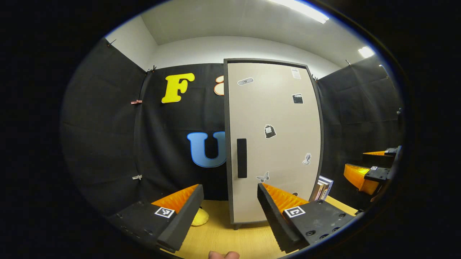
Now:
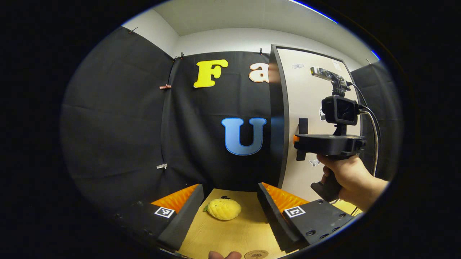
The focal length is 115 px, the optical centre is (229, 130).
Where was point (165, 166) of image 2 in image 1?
[140, 177]
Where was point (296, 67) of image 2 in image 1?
[243, 83]
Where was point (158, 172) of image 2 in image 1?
[134, 183]
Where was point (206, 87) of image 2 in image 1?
[173, 103]
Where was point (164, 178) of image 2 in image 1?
[141, 187]
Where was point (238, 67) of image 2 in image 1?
[204, 80]
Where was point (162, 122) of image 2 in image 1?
[135, 136]
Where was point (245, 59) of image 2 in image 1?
[212, 71]
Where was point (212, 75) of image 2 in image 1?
[179, 90]
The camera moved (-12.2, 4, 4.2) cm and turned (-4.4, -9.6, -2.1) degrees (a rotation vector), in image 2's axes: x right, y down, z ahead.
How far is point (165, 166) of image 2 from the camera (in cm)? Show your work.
In image 1: (140, 177)
Lens distortion: too large to triangulate
Depth ≈ 78.2 cm
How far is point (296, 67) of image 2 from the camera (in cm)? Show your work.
In image 1: (243, 83)
Lens distortion: too large to triangulate
Depth ≈ 30.6 cm
